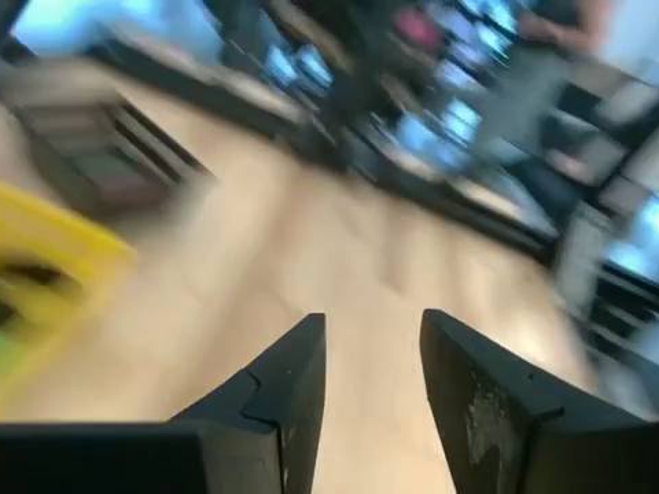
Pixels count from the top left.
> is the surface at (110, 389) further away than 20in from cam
no
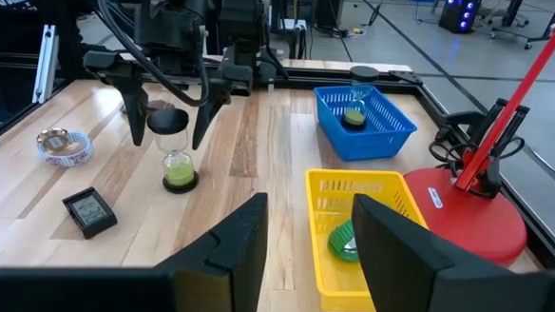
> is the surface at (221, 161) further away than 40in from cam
no
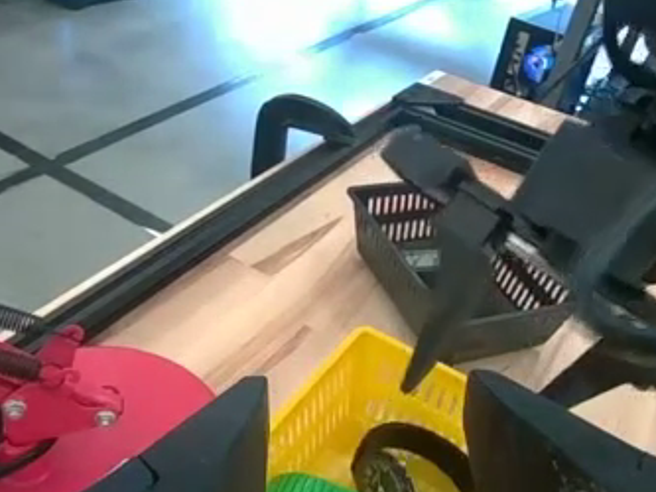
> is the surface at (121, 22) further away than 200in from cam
no
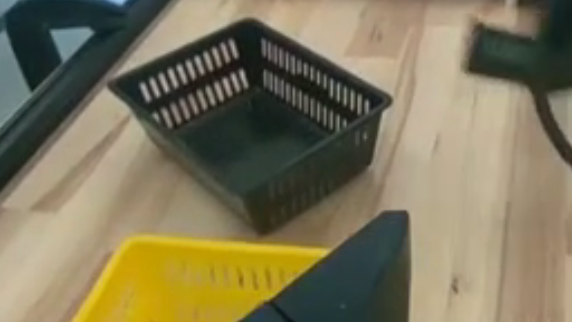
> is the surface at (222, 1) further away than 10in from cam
yes
